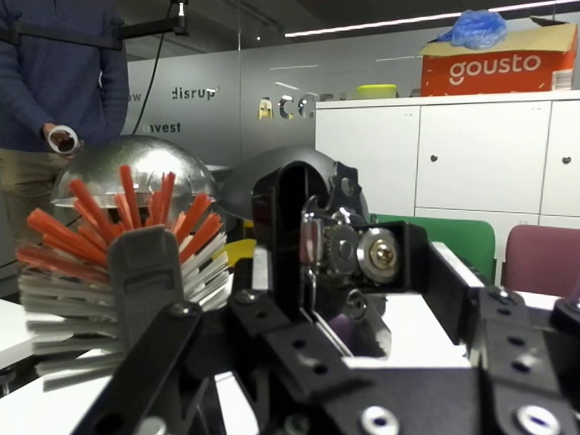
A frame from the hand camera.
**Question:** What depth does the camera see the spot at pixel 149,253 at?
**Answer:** 0.5 feet

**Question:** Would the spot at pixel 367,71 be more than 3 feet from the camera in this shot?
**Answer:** yes

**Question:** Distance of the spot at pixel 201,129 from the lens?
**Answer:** 8.4 feet

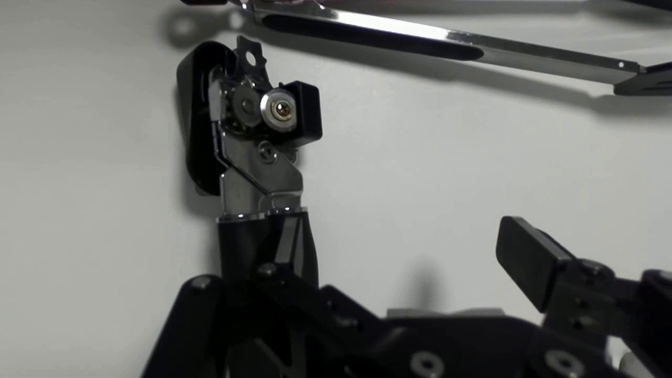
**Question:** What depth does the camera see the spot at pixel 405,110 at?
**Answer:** 0.7 feet

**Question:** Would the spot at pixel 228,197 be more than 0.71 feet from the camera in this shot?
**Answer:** no

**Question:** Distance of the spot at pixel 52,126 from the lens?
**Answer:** 0.6 feet

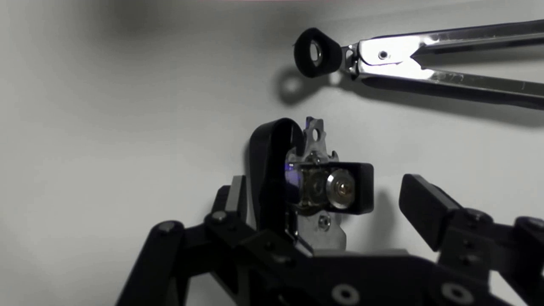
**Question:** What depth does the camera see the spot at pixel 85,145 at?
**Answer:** 0.6 feet

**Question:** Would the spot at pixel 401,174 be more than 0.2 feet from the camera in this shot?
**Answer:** yes

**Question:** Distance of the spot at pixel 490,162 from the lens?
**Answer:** 0.6 feet

